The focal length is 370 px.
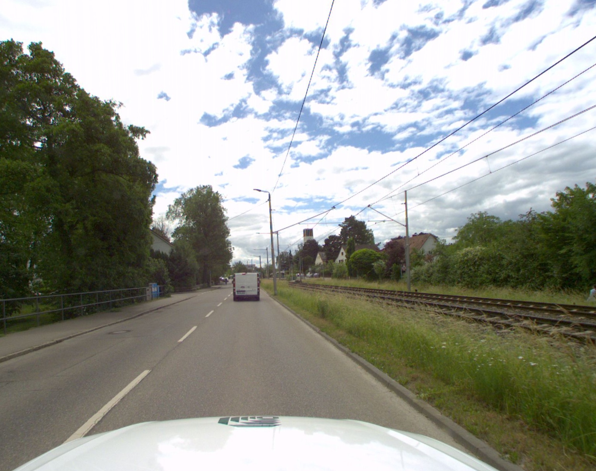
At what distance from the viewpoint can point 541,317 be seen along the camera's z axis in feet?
38.0

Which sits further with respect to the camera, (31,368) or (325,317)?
(325,317)

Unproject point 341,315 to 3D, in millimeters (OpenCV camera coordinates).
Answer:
(1098, 2170, 10216)

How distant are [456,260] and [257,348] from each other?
118ft

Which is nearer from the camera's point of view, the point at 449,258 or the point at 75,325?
the point at 75,325

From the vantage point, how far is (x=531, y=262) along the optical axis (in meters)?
29.5

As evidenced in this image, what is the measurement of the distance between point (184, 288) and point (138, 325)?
40784 mm

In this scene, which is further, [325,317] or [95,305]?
[95,305]

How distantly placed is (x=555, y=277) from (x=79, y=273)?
30.4 meters

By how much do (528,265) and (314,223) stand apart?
1583 centimetres

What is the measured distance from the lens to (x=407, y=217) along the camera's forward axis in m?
33.7

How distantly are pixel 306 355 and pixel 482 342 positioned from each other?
3.45 m

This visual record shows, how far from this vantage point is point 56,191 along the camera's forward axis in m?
16.4

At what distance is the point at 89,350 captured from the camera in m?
8.06

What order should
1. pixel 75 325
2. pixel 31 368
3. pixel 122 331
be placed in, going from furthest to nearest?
pixel 75 325
pixel 122 331
pixel 31 368

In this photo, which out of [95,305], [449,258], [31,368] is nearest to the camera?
[31,368]

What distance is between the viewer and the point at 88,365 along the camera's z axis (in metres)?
6.29

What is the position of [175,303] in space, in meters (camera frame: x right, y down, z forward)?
(-9.13, 4.90, 25.92)

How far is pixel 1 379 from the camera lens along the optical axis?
5.57 m

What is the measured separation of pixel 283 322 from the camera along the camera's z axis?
1269 cm

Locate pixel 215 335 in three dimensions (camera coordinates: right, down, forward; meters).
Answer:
(-2.28, 2.65, 9.64)

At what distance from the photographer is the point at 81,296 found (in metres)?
19.0

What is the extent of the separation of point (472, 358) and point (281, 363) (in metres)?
3.11
